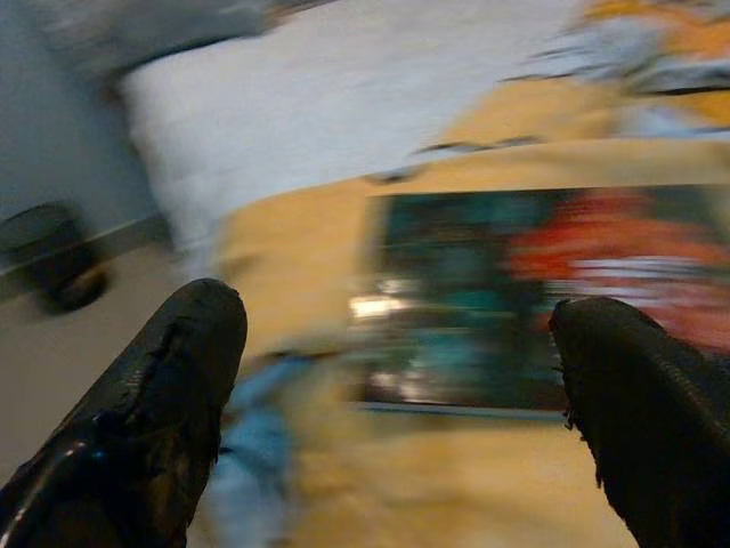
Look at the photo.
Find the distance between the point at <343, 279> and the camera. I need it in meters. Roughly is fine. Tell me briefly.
Measured from the camera, the point at <343, 279> is 0.27 meters away.
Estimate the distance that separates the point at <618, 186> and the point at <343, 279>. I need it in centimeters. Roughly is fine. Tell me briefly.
As the crow flies, the point at <618, 186> to the point at <343, 279> is 17 centimeters.
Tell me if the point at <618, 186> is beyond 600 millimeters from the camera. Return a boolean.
False
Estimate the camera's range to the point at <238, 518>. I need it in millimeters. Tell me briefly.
From the lens, the point at <238, 518> is about 280 millimeters away.
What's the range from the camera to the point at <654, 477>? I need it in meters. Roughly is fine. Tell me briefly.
The z-distance from the camera to the point at <654, 477> is 0.07 meters.
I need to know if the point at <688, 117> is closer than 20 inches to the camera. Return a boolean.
True
